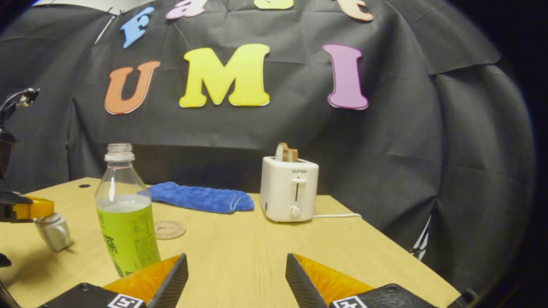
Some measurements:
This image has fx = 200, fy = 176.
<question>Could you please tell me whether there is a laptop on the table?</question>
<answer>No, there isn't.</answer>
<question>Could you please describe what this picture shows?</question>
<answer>A gripper faces a wooden table with a bottle with a green label, a rolled blue cloth, a round coaster and a white toaster, in front of a black backdrop with colourful letters.</answer>
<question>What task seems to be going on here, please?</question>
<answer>The gripper's open fingers are over the table, but it isn't clear which task is being done.</answer>
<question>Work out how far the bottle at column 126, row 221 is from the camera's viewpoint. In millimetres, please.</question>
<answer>121 mm</answer>
